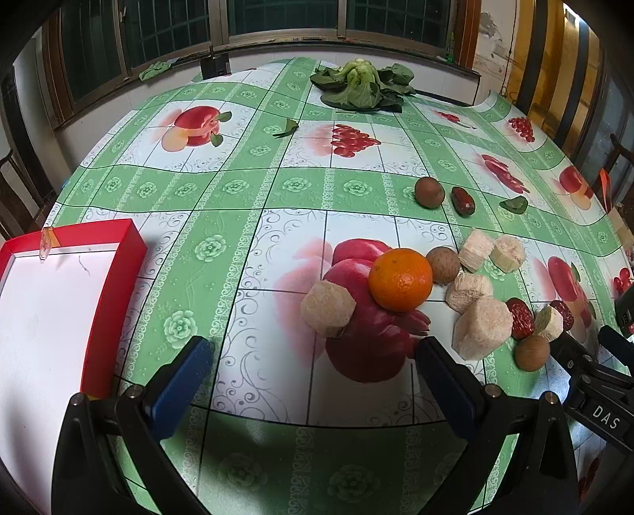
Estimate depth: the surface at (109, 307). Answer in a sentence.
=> I'd estimate 0.099 m.
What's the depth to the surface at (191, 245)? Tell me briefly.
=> Around 0.152 m.
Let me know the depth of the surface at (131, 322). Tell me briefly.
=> Approximately 0.116 m.
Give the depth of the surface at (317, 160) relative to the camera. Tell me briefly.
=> Somewhere near 0.212 m.
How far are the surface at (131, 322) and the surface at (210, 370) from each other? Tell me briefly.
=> About 0.065 m.
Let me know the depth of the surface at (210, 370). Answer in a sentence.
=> It's roughly 0.103 m from the lens.
